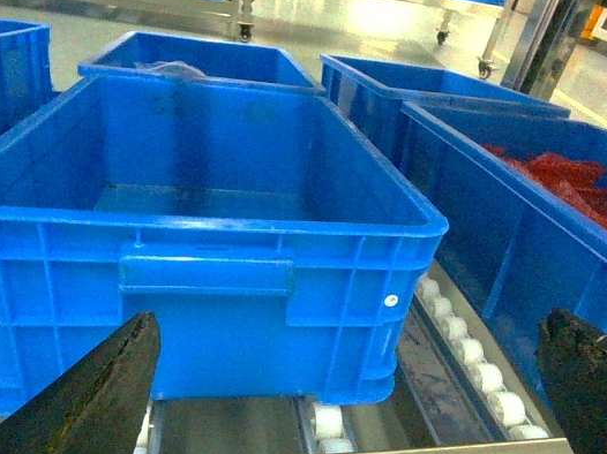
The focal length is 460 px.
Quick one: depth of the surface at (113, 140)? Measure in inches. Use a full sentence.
The camera is separated from the surface at (113, 140) by 24.9 in.

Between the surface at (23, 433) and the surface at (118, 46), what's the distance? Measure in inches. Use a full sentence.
The surface at (23, 433) and the surface at (118, 46) sit about 33.7 in from each other.

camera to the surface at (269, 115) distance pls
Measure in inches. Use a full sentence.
The estimated depth of the surface at (269, 115) from the camera is 26.3 in.

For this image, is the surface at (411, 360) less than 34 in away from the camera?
Yes.

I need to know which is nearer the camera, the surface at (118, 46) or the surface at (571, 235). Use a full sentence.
Of the surface at (118, 46) and the surface at (571, 235), the lower depth value goes to the surface at (571, 235).

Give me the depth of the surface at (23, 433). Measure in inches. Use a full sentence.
The depth at the surface at (23, 433) is 2.5 in.

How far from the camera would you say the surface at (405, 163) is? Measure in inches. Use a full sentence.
The distance between the lens and the surface at (405, 163) is 27.4 in.

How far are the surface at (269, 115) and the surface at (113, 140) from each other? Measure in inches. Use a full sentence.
The Euclidean distance from the surface at (269, 115) to the surface at (113, 140) measures 8.6 in.

